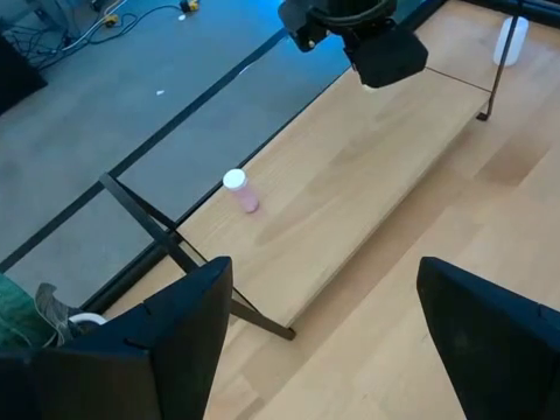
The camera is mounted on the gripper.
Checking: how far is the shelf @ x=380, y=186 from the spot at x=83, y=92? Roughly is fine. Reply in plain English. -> As the crow flies, the shelf @ x=380, y=186 to the spot at x=83, y=92 is 251 cm.
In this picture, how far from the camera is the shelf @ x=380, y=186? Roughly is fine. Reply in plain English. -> Measured from the camera, the shelf @ x=380, y=186 is 46 cm away.
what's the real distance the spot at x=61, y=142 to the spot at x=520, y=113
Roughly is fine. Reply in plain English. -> The Euclidean distance from the spot at x=61, y=142 to the spot at x=520, y=113 measures 235 cm.
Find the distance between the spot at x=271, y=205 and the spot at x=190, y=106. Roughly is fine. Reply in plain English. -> The 3D distance between the spot at x=271, y=205 and the spot at x=190, y=106 comes to 176 cm.
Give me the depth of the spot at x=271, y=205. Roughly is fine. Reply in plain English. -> From the viewpoint of this photo, the spot at x=271, y=205 is 48 cm away.
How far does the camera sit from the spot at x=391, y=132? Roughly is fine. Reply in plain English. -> Along the camera's viewing axis, the spot at x=391, y=132 is 49 cm out.
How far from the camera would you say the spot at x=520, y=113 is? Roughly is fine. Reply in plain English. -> From the viewpoint of this photo, the spot at x=520, y=113 is 51 cm away.
